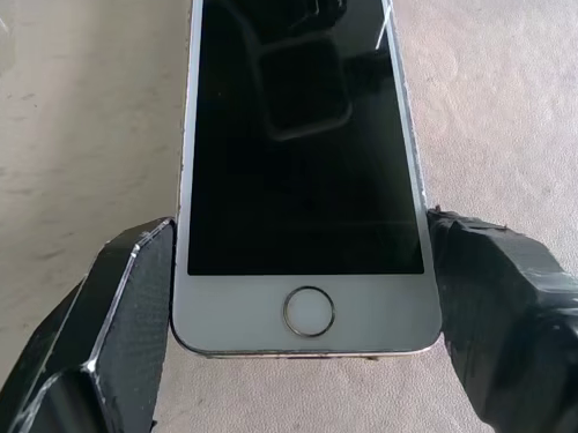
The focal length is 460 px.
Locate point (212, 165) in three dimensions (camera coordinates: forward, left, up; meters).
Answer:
(0.101, 0.017, 0.011)

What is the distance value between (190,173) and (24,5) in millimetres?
98

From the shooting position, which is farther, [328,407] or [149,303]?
[328,407]

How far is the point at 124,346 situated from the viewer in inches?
2.61

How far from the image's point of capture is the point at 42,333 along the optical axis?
0.061 meters

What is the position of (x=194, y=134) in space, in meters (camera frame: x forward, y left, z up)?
(0.104, 0.022, 0.019)

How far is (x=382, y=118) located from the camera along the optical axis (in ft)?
0.359

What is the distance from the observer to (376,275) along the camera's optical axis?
9.5cm

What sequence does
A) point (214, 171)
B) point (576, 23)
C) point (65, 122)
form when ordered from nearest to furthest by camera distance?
point (214, 171)
point (65, 122)
point (576, 23)

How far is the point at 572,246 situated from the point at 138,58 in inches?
5.56

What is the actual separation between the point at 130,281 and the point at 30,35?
0.368ft

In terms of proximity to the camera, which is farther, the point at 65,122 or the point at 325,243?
the point at 65,122

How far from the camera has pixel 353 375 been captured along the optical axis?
0.374 ft

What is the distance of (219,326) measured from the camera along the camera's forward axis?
0.297 ft

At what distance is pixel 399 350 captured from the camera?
0.296 feet

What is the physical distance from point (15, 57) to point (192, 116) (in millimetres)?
74

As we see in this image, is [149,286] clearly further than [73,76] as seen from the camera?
No

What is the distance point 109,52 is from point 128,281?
9.7 centimetres

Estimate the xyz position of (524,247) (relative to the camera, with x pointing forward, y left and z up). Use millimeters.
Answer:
(76, -38, -5)

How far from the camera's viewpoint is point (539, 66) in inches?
6.06

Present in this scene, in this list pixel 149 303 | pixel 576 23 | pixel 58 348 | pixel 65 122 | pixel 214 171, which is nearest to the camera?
pixel 58 348

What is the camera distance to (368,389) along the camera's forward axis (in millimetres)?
113
